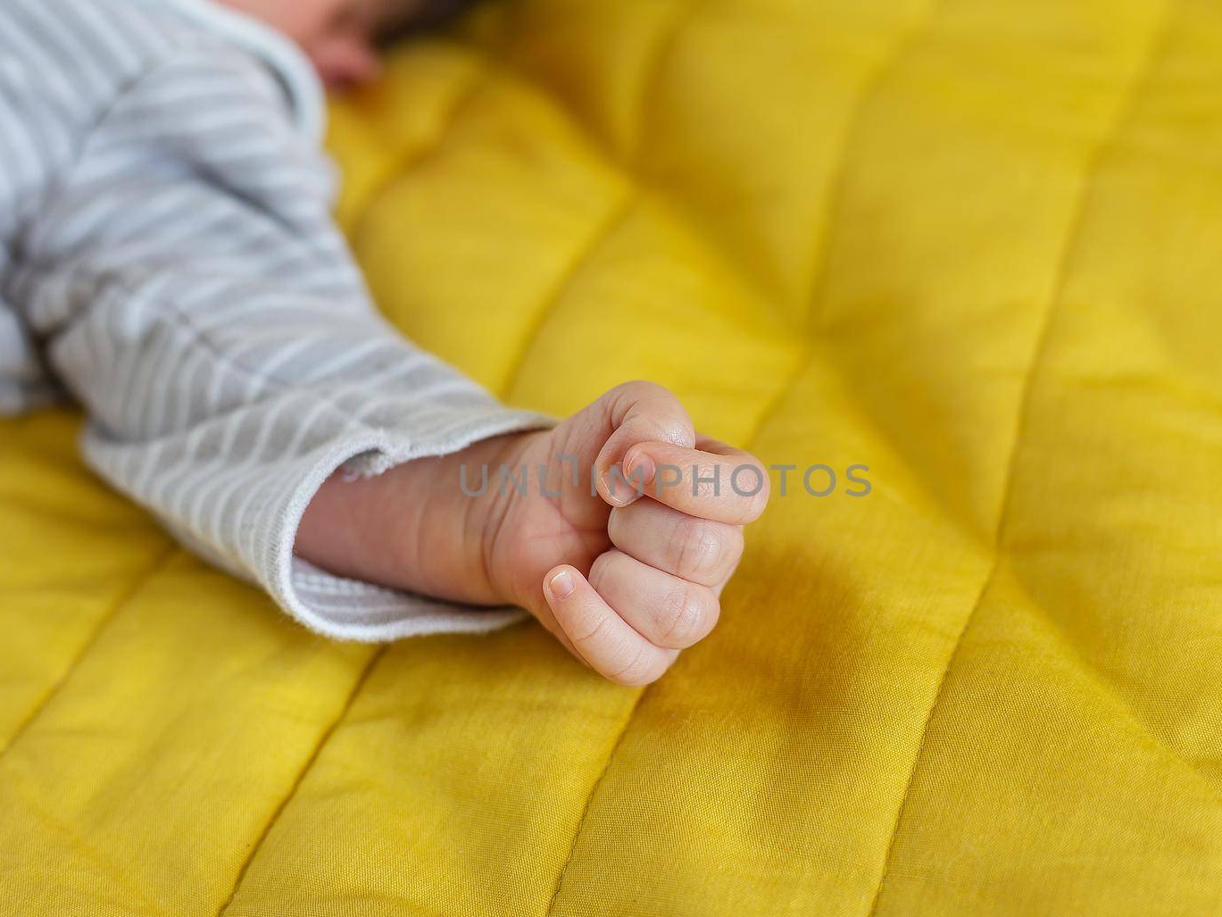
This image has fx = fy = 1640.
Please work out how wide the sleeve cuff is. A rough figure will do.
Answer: Approx. 2 inches.
